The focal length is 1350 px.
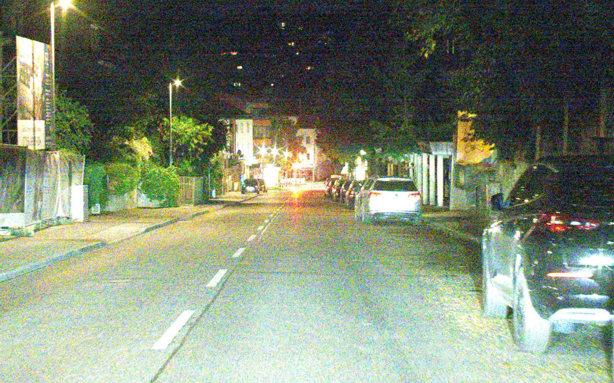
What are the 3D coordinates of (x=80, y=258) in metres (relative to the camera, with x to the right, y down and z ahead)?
(-4.03, 1.18, 24.19)

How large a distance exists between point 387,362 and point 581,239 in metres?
1.75

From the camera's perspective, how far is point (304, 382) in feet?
30.8

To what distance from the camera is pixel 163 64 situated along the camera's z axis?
71612 millimetres

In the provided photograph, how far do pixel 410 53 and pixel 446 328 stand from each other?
51.9 metres

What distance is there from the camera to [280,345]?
37.6ft

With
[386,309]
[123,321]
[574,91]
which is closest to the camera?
[123,321]

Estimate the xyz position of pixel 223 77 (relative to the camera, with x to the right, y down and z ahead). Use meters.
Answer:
(-4.46, -6.02, 71.94)

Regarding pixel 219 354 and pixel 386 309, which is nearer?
pixel 219 354

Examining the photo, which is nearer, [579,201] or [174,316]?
[579,201]

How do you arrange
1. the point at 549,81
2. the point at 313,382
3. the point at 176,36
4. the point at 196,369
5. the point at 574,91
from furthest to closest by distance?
1. the point at 176,36
2. the point at 574,91
3. the point at 549,81
4. the point at 196,369
5. the point at 313,382

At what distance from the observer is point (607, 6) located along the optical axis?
749 inches

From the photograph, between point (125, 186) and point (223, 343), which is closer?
point (223, 343)

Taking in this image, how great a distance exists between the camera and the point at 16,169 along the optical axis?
94.2 ft

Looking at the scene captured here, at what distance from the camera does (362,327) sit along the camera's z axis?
505 inches

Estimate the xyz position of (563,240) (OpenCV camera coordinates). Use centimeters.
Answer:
(194, 37, 1024)

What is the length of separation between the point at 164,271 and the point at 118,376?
10606 millimetres

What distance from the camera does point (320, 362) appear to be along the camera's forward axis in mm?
10443

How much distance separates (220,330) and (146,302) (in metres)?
2.87

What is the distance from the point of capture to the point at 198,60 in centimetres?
7319

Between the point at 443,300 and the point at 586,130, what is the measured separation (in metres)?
15.9

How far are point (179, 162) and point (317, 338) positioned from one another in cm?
5918

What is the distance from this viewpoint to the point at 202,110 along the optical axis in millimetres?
73686
